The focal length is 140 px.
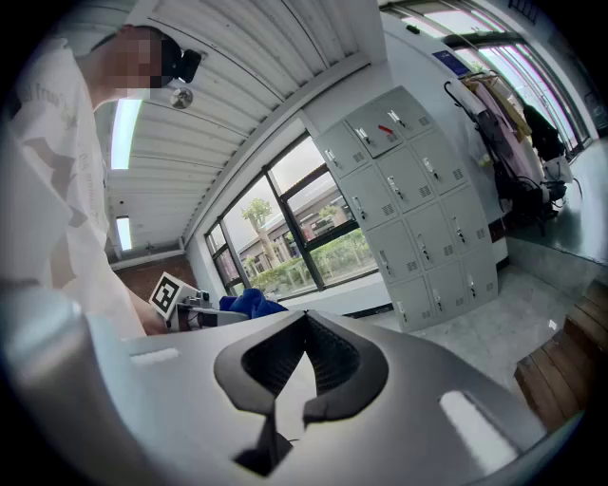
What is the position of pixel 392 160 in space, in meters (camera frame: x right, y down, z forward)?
(0.628, -0.584, 0.862)

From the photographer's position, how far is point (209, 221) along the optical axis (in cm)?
312.8

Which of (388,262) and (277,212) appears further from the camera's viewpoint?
(277,212)

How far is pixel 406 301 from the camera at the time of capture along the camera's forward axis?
98.5cm

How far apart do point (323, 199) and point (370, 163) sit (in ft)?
3.495

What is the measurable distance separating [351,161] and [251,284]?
3.095 meters

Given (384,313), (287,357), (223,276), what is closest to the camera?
(287,357)

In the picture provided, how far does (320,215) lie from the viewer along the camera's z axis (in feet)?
6.711

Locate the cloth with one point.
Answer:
(250,305)

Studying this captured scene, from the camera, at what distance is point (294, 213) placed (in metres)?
2.220

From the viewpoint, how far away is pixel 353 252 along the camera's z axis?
6.410 ft

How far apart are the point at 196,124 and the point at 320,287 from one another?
2.796m

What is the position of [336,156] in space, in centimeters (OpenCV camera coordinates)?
(25.1, -68.9, 104.1)

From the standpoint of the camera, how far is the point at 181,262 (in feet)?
11.433

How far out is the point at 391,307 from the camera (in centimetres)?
144.2

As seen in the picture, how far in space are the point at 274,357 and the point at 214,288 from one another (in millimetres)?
4277

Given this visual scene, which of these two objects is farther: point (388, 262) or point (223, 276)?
point (223, 276)

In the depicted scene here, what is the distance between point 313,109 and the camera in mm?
1420
